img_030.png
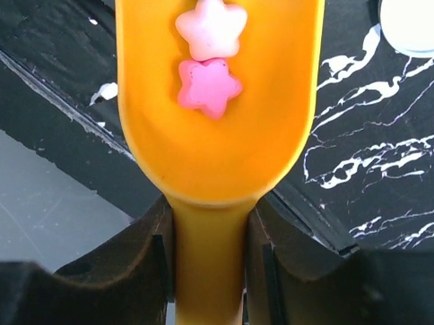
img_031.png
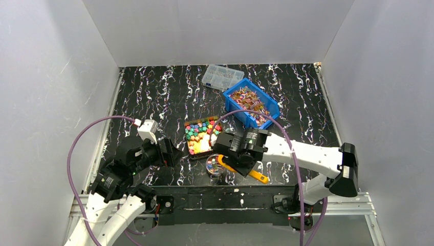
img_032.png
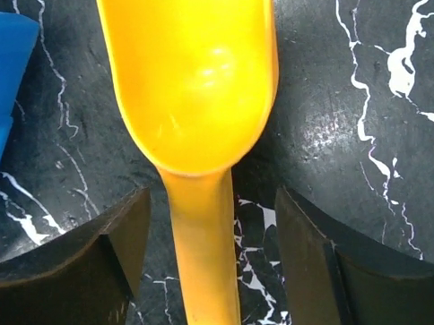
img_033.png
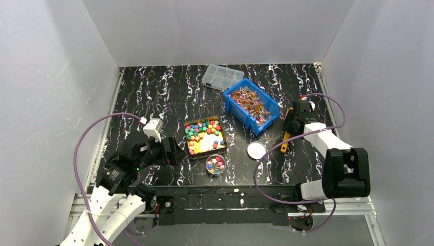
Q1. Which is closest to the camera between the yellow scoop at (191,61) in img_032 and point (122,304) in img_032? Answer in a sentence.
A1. Of the two, the yellow scoop at (191,61) in img_032 and point (122,304) in img_032, the one nearest the camera is point (122,304) in img_032.

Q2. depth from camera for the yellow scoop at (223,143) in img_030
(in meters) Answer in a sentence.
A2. The z-distance from the camera to the yellow scoop at (223,143) in img_030 is 0.130 m.

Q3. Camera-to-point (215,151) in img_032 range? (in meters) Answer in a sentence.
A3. In camera coordinates, point (215,151) in img_032 has a depth of 0.132 m.

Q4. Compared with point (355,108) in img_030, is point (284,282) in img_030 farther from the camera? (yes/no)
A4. No

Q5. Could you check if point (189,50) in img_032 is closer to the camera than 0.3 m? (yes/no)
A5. Yes

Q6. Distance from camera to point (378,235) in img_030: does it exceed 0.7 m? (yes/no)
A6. No

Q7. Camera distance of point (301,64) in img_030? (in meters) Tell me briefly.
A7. The scene depth at point (301,64) in img_030 is 0.117 m.

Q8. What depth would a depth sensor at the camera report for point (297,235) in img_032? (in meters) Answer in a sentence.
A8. Looking through the camera, point (297,235) in img_032 is about 0.113 m away.

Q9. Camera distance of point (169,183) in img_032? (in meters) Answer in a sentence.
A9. The range from the camera to point (169,183) in img_032 is 0.139 m.

